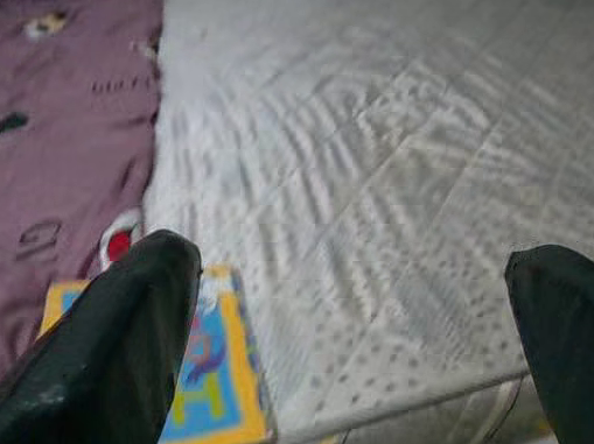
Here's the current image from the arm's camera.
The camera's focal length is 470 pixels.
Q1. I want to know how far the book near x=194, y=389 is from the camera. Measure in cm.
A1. Close to 36.1 centimetres.

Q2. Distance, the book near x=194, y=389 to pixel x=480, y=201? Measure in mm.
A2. Looks like 363 millimetres.

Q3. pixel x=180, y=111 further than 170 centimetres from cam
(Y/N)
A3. N

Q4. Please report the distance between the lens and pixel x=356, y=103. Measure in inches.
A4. Around 29.1 inches.

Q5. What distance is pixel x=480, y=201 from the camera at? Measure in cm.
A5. Somewhere near 52.6 centimetres.

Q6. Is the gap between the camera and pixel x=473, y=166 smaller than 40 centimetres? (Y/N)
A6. N

